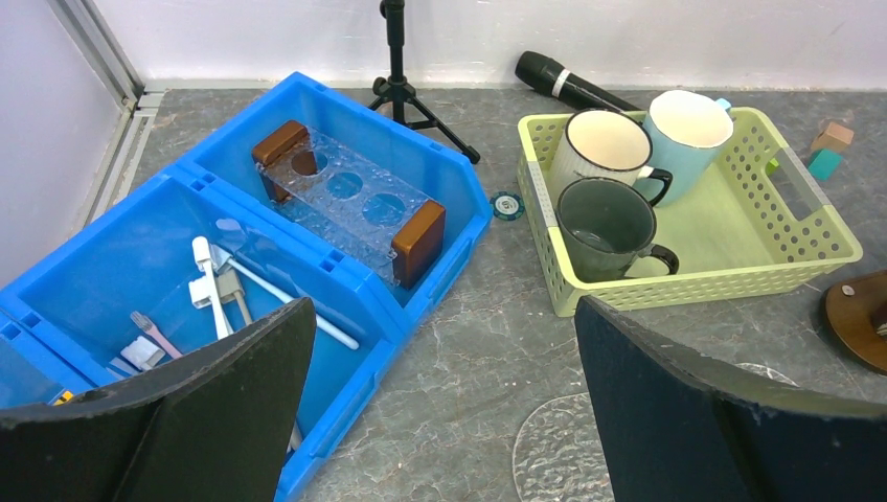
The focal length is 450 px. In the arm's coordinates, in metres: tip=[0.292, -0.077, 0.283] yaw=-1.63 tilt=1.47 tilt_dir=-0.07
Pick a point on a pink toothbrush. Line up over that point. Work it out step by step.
Pink toothbrush: pixel (145, 324)
Spot straight below the gripper: (423, 456)
Error right in the image ≈ -0.250 m
Error up in the image ≈ 0.103 m
Image right, in the arm's axes = (cos(yaw), sin(yaw)) = (cos(-1.63), sin(-1.63)) = (-0.059, -0.998)
Image up, in the arm's axes = (-sin(yaw), cos(yaw)) = (0.998, -0.059)
Move = error right × image right + error up × image up = -0.250 × (-0.059, -0.998) + 0.103 × (0.998, -0.059) = (0.118, 0.243) m
Target = tip + move = (0.292, -0.077) + (0.118, 0.243) = (0.410, 0.166) m
Length of the move = √(0.118² + 0.243²) = 0.270 m
Lined up to begin with (within 0.02 m)? 0.270 ≥ 0.02, so no
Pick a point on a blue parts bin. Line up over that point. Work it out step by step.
Blue parts bin: pixel (121, 271)
Spot straight below the gripper: (423, 456)
Error right in the image ≈ -0.256 m
Error up in the image ≈ 0.129 m
Image right, in the arm's axes = (cos(yaw), sin(yaw)) = (cos(-1.63), sin(-1.63)) = (-0.059, -0.998)
Image up, in the arm's axes = (-sin(yaw), cos(yaw)) = (0.998, -0.059)
Move = error right × image right + error up × image up = -0.256 × (-0.059, -0.998) + 0.129 × (0.998, -0.059) = (0.144, 0.248) m
Target = tip + move = (0.292, -0.077) + (0.144, 0.248) = (0.436, 0.171) m
Length of the move = √(0.144² + 0.248²) = 0.287 m
Lined up to begin with (within 0.02 m)? 0.287 ≥ 0.02, so no
